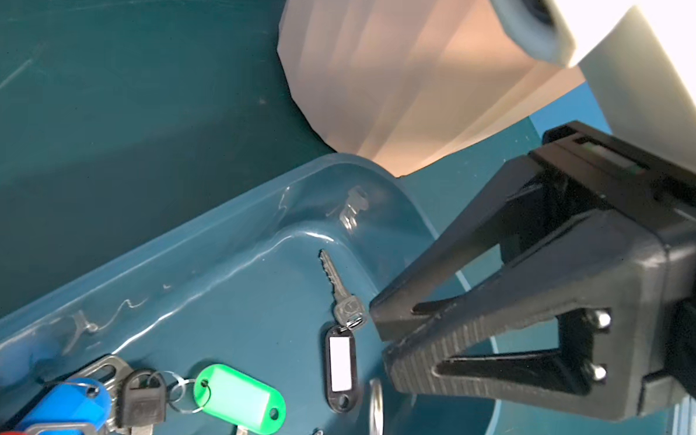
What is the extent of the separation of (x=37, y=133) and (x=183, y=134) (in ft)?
0.201

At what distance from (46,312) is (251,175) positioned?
0.130 m

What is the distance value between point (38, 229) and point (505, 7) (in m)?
0.190

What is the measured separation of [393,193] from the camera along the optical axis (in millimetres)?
221

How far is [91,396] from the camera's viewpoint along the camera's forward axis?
15.5 centimetres

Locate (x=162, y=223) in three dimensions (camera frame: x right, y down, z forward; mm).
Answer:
(-91, 4, 201)

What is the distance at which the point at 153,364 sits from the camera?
0.174 m

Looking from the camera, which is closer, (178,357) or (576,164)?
(576,164)

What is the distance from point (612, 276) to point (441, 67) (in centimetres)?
13.9

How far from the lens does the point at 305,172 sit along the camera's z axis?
19.4 cm

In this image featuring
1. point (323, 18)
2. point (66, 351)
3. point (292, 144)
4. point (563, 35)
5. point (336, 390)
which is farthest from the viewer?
point (292, 144)

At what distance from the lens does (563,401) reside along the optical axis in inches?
4.51

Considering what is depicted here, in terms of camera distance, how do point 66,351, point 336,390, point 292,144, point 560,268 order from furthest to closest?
point 292,144 > point 336,390 > point 66,351 > point 560,268

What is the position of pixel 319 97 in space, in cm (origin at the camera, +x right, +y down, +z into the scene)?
(-1.8, -7.1, 26.3)

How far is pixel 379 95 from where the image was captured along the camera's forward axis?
23.3 centimetres

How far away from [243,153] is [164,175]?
0.157ft

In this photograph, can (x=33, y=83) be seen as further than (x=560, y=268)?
Yes

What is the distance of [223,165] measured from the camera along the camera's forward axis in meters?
0.232

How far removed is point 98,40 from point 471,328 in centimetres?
22.6

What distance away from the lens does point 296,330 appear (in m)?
0.218

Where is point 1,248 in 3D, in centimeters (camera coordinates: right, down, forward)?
(-13.5, 1.2, 16.4)

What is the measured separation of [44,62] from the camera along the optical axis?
0.200 meters

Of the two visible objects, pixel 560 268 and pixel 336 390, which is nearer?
pixel 560 268
